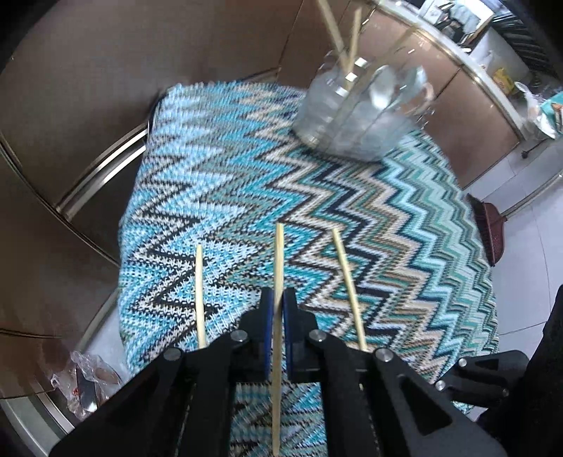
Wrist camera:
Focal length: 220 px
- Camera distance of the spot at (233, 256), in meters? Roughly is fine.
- around 0.18 meters
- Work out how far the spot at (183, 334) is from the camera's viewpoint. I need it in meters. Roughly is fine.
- around 0.14 meters
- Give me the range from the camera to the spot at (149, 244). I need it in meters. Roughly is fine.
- around 0.16 meters
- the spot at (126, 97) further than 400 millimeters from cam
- nope
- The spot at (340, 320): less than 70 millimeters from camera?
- nope
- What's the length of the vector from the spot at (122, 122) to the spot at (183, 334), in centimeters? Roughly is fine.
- around 28 centimeters
